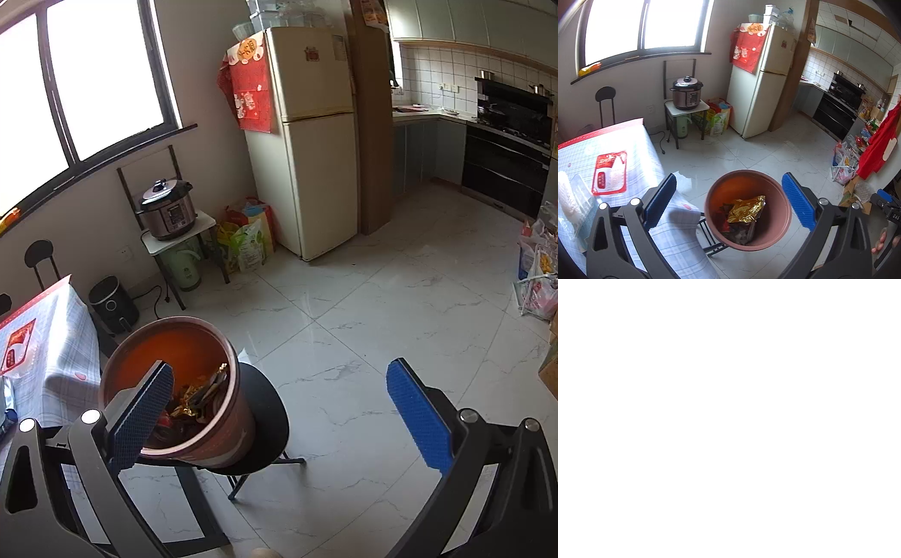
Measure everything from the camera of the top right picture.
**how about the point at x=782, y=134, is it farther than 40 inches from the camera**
Yes.

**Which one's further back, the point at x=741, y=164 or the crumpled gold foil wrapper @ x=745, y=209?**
The point at x=741, y=164.

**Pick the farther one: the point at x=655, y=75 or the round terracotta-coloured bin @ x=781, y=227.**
The point at x=655, y=75.

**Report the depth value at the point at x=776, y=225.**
13.0 inches.

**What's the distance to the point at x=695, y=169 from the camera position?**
47.2 inches.

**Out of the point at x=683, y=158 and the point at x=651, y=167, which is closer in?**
The point at x=651, y=167.

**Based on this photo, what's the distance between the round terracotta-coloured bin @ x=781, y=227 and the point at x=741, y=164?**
41.4 inches.

